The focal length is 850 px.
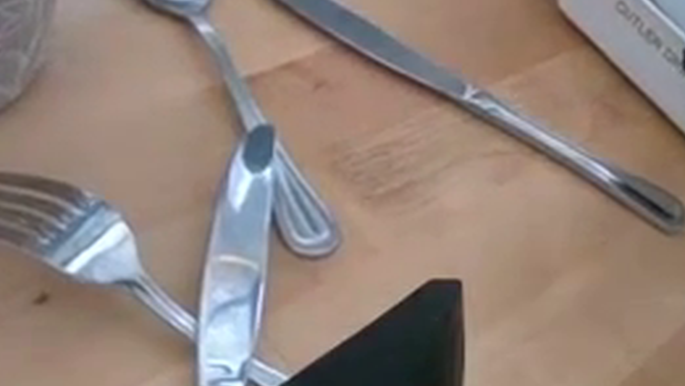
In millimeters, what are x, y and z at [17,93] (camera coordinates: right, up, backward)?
(-108, 34, -321)

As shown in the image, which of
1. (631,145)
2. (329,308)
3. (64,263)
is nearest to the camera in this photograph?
(64,263)

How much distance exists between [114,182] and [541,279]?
16.3 centimetres

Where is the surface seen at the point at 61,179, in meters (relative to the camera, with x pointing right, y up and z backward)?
(-0.091, 0.005, -0.312)

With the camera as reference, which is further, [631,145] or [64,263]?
[631,145]

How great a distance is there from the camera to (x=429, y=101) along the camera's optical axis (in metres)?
0.382

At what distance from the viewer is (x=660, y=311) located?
342 mm

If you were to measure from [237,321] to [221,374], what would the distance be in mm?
18

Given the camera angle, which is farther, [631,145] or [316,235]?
[631,145]

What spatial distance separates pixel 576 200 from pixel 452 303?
28.4 cm

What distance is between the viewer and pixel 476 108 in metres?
0.384

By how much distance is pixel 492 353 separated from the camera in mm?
311

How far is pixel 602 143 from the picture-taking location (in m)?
0.397

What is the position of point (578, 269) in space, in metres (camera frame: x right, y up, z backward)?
(0.099, -0.032, -0.345)

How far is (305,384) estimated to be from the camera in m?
0.077

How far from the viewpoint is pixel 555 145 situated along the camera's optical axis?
0.381m

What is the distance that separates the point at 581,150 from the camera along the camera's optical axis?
0.383m

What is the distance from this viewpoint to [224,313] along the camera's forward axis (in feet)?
0.931

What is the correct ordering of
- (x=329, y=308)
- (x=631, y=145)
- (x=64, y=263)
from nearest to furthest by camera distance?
1. (x=64, y=263)
2. (x=329, y=308)
3. (x=631, y=145)

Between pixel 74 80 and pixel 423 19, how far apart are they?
0.531ft

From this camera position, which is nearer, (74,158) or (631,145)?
(74,158)

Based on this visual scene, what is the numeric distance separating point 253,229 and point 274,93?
78 mm

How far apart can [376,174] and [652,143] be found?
0.501 feet
